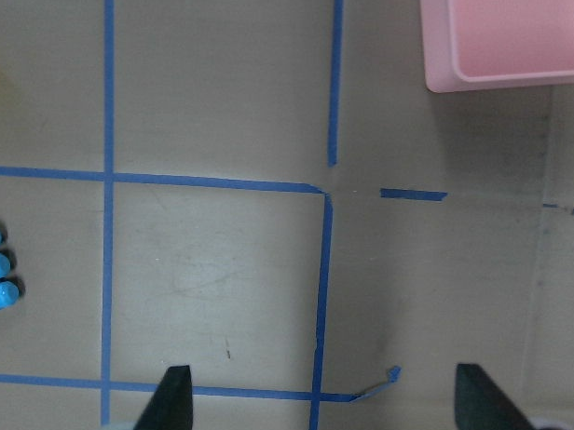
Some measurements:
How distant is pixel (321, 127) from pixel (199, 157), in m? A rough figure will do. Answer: around 0.14 metres
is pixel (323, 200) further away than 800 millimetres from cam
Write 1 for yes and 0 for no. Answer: 0
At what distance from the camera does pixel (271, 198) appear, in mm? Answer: around 475 millimetres
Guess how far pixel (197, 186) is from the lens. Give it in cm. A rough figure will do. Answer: around 47 centimetres
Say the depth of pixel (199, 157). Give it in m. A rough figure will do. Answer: around 0.47 metres
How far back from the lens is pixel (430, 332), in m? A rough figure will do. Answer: around 0.49 metres
